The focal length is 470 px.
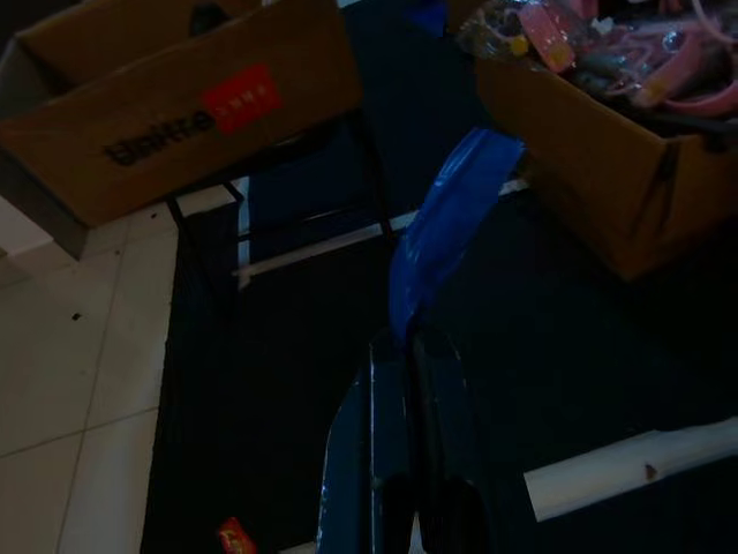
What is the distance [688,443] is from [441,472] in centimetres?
75.4

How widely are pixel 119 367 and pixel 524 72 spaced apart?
3.322 ft

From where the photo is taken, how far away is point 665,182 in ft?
2.060

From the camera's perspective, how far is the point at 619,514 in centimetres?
62.1

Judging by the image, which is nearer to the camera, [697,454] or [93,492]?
[697,454]

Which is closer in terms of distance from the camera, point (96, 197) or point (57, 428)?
point (96, 197)

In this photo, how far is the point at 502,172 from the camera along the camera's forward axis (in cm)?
10.4

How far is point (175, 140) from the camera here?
2.077 ft

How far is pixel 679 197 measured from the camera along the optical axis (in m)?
0.632

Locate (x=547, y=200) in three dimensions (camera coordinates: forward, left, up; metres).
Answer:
(0.963, -0.363, 0.145)

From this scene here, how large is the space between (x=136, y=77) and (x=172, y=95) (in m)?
0.043

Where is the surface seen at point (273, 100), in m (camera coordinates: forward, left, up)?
(0.642, 0.131, 0.232)

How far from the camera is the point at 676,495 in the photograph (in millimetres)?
617

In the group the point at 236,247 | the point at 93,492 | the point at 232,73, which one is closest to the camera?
the point at 232,73

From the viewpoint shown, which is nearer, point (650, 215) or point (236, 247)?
point (650, 215)

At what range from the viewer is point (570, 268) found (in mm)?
873

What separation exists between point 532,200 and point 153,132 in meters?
0.737

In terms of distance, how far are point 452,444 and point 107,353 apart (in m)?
1.198

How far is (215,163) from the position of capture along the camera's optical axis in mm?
680

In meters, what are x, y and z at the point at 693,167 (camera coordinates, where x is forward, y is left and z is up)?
(0.601, -0.415, 0.132)

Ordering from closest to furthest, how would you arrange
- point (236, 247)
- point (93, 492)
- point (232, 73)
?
point (232, 73) < point (93, 492) < point (236, 247)

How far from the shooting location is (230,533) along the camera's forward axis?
2.435 ft

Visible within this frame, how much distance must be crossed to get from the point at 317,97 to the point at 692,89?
0.512m
